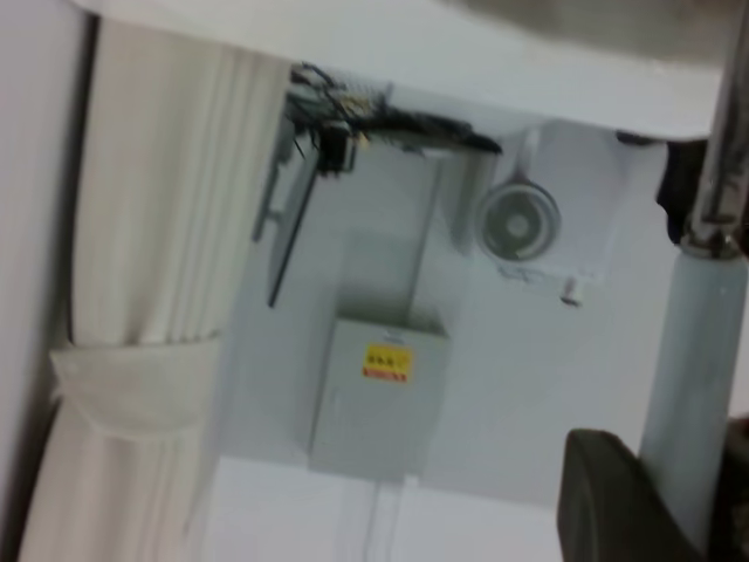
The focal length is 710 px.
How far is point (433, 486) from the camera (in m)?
2.61
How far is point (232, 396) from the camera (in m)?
2.57
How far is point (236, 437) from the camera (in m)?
2.59
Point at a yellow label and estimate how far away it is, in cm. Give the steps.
Position in the image: (386, 362)
Endpoints: (365, 359), (411, 366)
Size in pixels = sqrt((411 - 365)**2 + (366 - 359)**2) = 47 px
Actual size ~ 16.7 cm
Distance = focal length * actual size / size in pixels = 710 * 16.7 / 47 = 252.3 cm
